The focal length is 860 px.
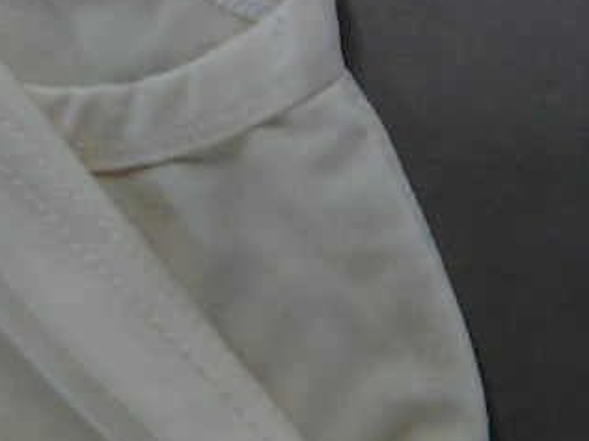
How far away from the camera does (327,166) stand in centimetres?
16.5

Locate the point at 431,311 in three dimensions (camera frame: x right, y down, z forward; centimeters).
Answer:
(2.5, 1.7, 16.0)

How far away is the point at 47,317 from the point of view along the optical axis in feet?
0.565

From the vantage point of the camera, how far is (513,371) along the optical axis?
158 mm

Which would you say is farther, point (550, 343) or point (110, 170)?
point (110, 170)

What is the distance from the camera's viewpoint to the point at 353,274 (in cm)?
16.4

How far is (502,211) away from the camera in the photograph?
0.518ft

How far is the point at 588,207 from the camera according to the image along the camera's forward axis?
0.154 metres

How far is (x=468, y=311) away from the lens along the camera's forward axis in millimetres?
160

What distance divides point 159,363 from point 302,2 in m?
0.075

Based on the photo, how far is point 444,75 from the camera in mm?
160

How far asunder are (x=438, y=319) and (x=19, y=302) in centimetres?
8.3

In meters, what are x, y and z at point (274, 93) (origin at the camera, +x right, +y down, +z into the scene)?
(-0.004, -0.025, 0.167)

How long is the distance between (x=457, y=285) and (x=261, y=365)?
41 millimetres

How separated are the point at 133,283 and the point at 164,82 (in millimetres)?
41

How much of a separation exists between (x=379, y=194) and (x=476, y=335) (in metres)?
0.031

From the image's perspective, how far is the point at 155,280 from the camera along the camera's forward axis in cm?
17.0

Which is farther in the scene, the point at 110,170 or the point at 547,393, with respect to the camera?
the point at 110,170

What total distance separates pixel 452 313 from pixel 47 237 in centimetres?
8.0

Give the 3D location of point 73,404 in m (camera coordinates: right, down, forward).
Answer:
(-0.044, 0.036, 0.174)
